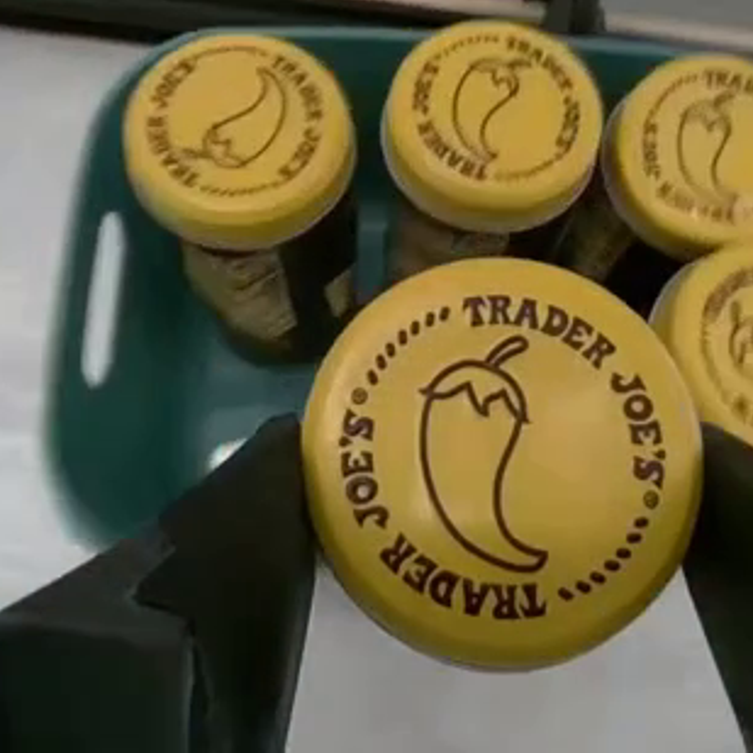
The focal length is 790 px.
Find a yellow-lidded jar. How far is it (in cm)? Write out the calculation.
Pixel: (503, 456)
Endpoints: (502, 259), (502, 668)
Size in the image = 668 − 259 = 409 px
True size ≈ 4.6 cm
Distance from the camera = focal length × true size / size in the image = 790 × 4.6 / 409 = 8.9 cm
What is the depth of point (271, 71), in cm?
17.6
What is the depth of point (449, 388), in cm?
9.0
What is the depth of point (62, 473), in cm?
17.3
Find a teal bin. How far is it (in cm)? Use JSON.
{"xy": [132, 398], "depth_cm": 22.3}
